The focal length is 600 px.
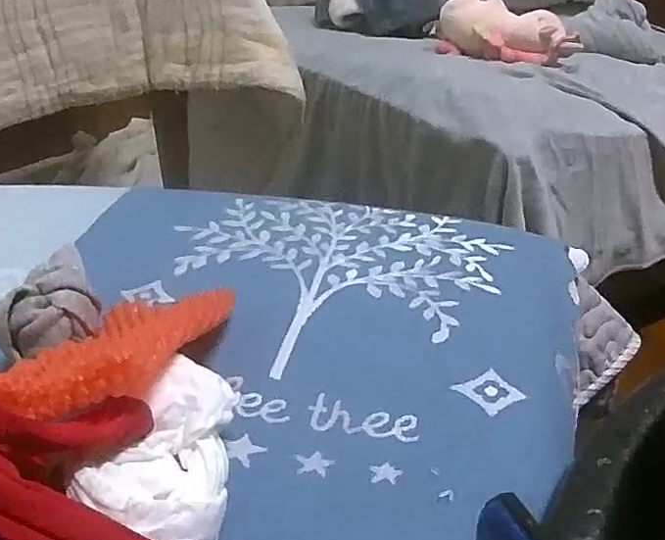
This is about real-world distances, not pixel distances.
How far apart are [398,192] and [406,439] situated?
0.809 meters

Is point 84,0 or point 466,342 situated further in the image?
point 84,0

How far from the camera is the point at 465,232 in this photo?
383 mm

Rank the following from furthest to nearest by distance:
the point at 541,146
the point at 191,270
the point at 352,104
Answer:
1. the point at 352,104
2. the point at 541,146
3. the point at 191,270

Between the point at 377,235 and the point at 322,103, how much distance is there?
2.901ft

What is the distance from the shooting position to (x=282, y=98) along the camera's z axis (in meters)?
0.644

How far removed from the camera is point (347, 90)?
1.102m

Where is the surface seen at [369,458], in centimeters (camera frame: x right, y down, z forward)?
(1.5, 7.1, 22.3)

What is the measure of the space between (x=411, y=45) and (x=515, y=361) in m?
1.197

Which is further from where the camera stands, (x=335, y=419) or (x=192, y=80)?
(x=192, y=80)

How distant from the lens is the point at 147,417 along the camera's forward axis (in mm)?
184

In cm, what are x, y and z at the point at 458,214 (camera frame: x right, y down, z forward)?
(18.3, -8.2, 85.7)

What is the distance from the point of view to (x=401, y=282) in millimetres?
338

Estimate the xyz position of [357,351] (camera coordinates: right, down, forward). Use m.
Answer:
(0.012, 0.038, 0.281)

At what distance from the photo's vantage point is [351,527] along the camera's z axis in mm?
194

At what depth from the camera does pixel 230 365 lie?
0.890 ft

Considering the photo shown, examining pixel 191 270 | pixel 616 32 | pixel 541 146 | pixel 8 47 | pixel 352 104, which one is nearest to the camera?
pixel 191 270

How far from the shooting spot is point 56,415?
0.174m

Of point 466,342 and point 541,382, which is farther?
point 466,342

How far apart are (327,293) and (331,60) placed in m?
0.987

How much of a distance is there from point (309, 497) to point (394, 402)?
0.200ft

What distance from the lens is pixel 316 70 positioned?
3.983ft

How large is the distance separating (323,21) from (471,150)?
1.064 meters
